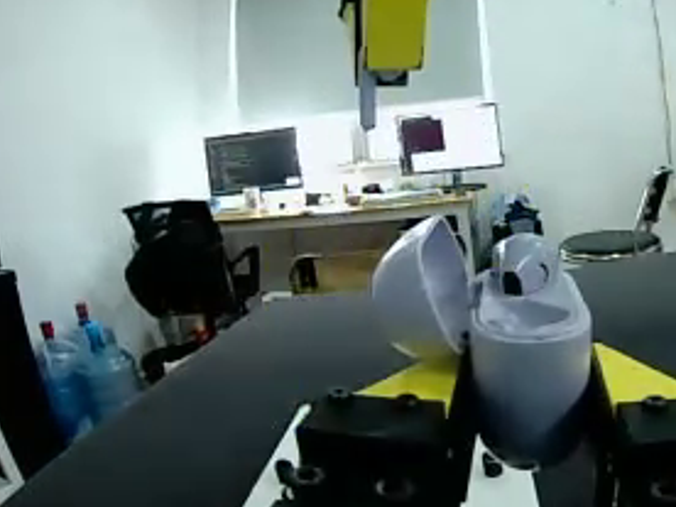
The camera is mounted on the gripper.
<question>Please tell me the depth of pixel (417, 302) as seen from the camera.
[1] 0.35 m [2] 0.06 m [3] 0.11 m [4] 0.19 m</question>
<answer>3</answer>
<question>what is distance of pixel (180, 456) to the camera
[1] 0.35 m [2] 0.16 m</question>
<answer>1</answer>
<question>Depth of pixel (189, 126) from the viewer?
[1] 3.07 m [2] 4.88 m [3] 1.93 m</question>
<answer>1</answer>
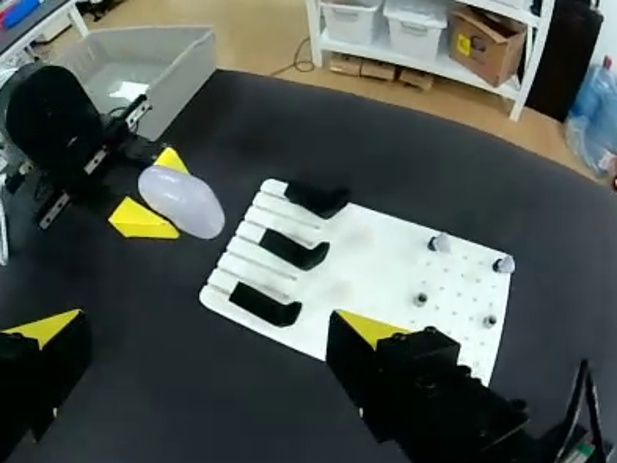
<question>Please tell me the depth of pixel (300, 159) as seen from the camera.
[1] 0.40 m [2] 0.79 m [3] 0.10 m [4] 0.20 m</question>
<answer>1</answer>
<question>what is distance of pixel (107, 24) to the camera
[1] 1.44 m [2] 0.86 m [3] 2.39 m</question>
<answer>3</answer>
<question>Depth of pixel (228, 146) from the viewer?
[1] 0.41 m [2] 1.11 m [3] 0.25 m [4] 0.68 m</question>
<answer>1</answer>
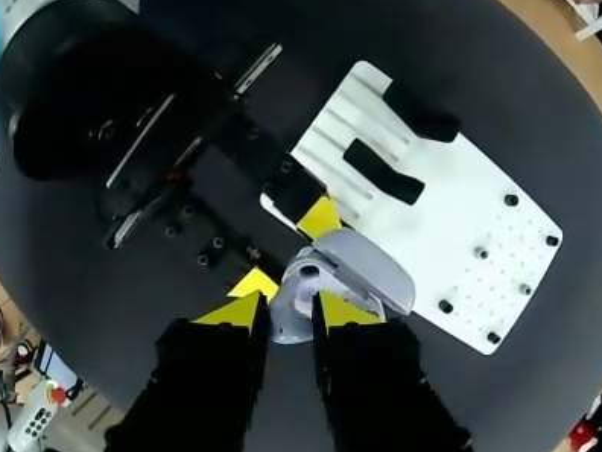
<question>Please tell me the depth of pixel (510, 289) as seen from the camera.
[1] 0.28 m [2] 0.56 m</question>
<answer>1</answer>
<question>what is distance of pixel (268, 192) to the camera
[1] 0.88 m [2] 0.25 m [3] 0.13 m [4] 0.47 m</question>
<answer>3</answer>
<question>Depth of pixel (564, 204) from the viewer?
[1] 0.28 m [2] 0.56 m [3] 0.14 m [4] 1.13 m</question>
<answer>1</answer>
